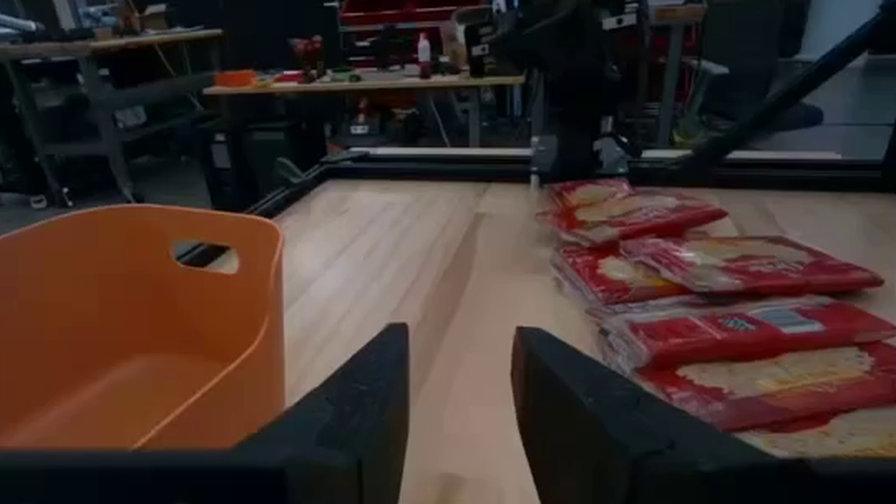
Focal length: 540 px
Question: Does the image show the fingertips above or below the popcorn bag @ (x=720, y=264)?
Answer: Below.

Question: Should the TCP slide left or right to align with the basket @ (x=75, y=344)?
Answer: Left.

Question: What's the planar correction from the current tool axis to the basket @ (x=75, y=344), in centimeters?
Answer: Left: 25 centimeters; down: 13 centimeters.

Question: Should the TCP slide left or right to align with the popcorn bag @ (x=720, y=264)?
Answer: Right.

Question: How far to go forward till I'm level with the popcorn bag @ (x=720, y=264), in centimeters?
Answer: 31 centimeters.

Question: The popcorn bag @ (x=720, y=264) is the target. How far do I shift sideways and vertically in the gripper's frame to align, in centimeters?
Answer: Right: 24 centimeters; down: 10 centimeters.

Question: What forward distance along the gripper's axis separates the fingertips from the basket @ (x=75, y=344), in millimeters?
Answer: 229 millimeters.

